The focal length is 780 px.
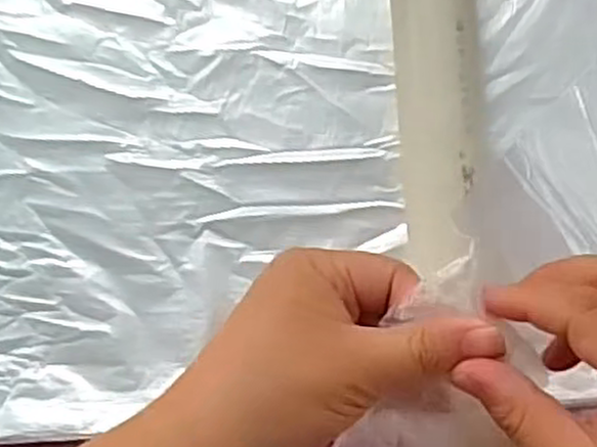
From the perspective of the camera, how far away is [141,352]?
363mm

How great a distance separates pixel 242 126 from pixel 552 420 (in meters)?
0.203

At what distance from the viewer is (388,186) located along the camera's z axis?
1.186ft

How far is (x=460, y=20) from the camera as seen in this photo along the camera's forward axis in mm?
332

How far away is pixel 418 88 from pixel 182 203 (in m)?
0.119

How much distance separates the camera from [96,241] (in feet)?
1.230

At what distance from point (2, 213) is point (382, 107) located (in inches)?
6.95

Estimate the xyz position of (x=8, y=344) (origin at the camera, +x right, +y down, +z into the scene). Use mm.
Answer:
(-124, 53, 371)

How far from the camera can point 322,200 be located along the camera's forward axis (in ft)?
1.202

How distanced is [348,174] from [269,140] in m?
0.039

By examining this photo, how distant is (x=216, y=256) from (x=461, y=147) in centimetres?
12.3

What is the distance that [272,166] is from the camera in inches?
14.67

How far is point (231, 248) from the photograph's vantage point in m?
0.369

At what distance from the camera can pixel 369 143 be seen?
36.5cm

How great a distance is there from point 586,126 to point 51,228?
0.242m

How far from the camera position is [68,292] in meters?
0.371

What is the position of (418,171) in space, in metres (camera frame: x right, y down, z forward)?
(0.052, -0.023, 0.337)

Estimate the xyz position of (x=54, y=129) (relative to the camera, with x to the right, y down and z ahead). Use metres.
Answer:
(-0.108, -0.043, 0.381)
